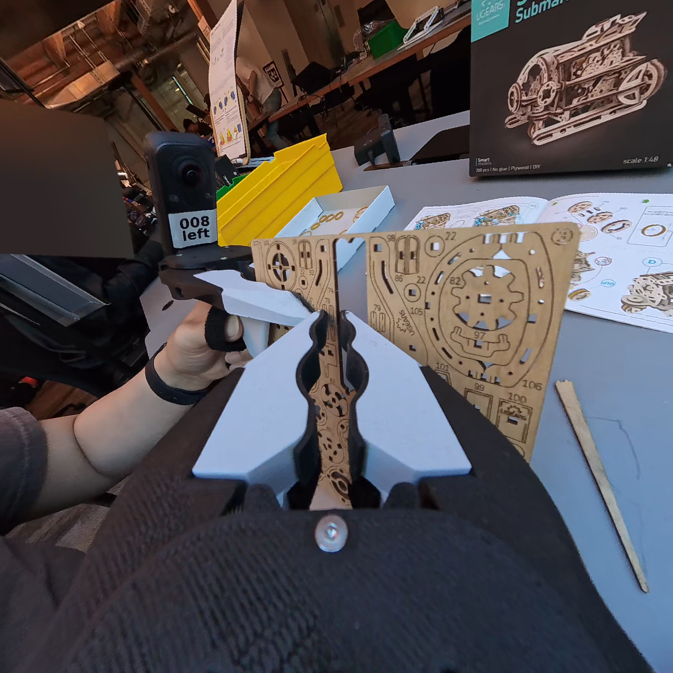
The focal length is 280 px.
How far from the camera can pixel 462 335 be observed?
112 millimetres

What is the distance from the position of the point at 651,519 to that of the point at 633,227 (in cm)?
22.0

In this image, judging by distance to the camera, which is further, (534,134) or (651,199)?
(534,134)

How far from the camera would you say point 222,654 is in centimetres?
3.8

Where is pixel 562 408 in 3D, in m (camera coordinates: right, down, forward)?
(0.144, 0.046, 0.180)

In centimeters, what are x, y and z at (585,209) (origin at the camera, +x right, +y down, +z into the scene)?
(23.0, -11.8, 26.1)

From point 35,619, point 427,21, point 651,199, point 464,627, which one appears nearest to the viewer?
point 464,627

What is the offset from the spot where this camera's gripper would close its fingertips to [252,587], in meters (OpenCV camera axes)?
(-0.011, 0.052, -0.109)

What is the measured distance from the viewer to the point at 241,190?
654 millimetres

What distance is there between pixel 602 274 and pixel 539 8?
248 mm

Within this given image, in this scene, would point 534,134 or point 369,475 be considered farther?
point 534,134

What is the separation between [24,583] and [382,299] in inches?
13.38

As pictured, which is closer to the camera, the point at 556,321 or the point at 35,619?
the point at 556,321

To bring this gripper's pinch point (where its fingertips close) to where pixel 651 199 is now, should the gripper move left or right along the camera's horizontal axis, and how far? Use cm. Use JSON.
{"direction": "right", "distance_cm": 26.7}

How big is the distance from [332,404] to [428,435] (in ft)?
0.316

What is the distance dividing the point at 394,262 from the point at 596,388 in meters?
0.163

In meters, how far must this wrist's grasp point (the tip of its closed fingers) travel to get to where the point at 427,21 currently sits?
2.369

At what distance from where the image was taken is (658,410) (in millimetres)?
158

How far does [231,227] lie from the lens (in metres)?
0.478

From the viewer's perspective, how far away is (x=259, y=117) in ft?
11.622

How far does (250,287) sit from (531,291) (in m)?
0.142

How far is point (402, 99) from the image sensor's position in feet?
6.760

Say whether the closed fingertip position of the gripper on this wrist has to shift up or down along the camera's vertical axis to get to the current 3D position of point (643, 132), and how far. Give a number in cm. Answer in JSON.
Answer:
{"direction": "up", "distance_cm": 16.1}

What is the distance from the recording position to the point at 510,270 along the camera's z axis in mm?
95

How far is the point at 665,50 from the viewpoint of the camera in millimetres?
213

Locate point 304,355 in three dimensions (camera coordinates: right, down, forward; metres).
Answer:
(-0.011, 0.007, 0.101)

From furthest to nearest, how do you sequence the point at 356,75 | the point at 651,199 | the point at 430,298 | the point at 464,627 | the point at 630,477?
1. the point at 356,75
2. the point at 651,199
3. the point at 630,477
4. the point at 430,298
5. the point at 464,627
